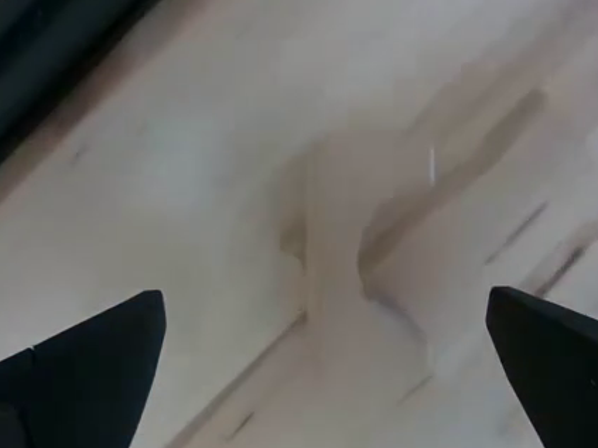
What's the z-distance of the spot at pixel [438, 125] from the camera? Round it.
Answer: Roughly 6 inches.
What's the z-distance of the light wood block located at [332, 260] from the camera? Round it.
Answer: Roughly 6 inches.
What's the z-distance of the spot at pixel [290, 303] from the camera? Round it.
Answer: Roughly 6 inches.
